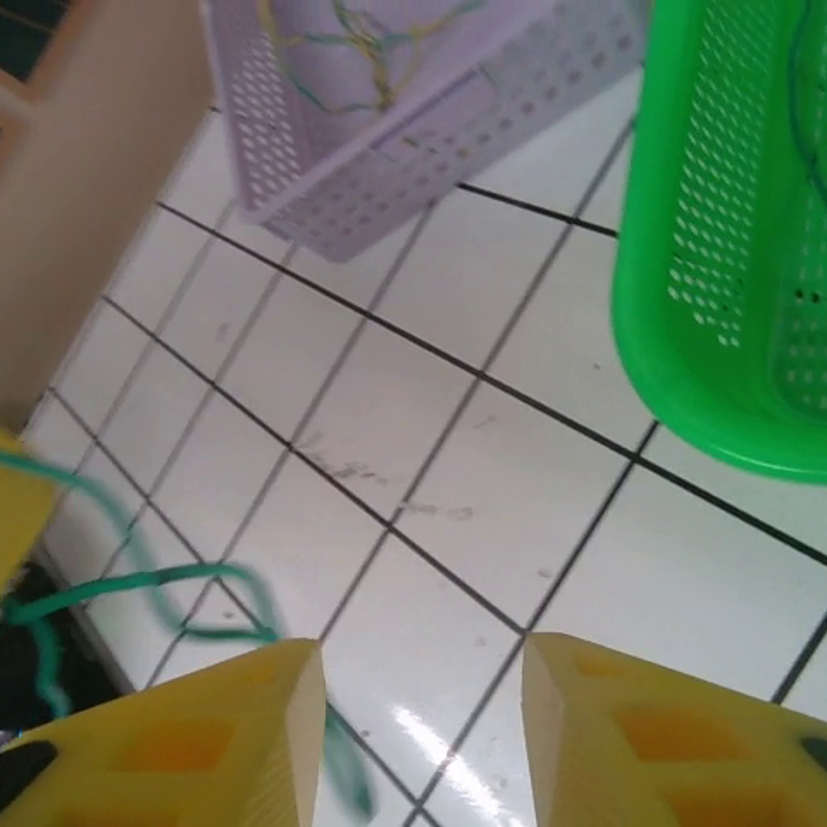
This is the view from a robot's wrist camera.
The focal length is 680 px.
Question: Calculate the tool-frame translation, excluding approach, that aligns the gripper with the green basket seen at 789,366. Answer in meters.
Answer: 0.163 m to the right, then 0.037 m down

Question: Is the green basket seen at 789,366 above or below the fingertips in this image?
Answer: above

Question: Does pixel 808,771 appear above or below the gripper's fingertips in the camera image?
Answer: below

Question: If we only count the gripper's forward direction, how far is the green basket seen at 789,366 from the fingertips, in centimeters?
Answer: roughly 20.6 cm

